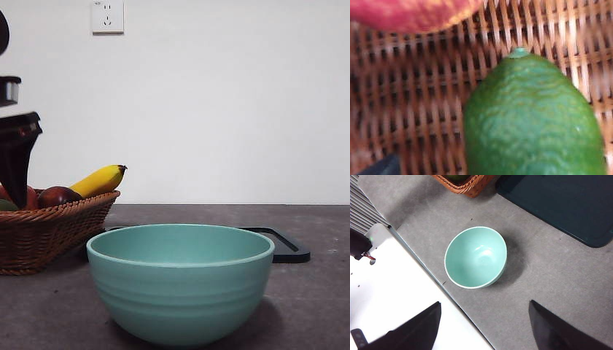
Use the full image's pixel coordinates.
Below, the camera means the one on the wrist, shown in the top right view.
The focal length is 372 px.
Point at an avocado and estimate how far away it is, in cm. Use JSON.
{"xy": [535, 162], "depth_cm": 11.8}
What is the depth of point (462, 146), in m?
0.17
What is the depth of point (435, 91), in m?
0.17
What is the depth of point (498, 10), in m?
0.18
